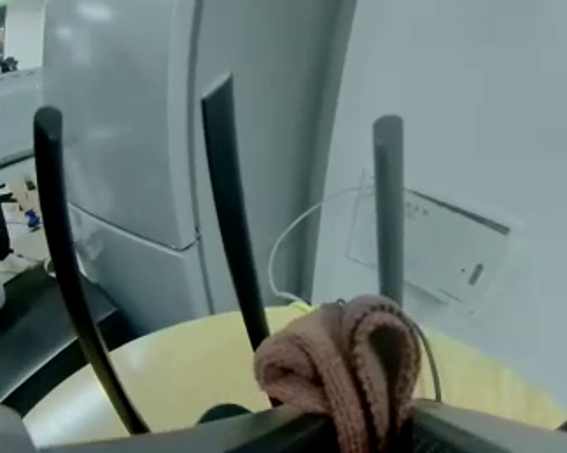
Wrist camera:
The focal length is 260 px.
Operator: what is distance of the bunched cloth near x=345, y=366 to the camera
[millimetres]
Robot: 77 mm
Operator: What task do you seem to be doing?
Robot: I seem to be holding or moving a bunched-up cloth with my gripper.
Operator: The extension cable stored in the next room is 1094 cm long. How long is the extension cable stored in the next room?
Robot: 1094 cm
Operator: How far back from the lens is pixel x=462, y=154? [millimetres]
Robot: 383 mm
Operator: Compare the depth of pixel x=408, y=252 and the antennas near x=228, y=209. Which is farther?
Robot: pixel x=408, y=252
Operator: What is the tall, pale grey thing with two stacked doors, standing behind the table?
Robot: A refrigerator
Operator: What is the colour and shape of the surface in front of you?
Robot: Pale yellow with a rounded edge
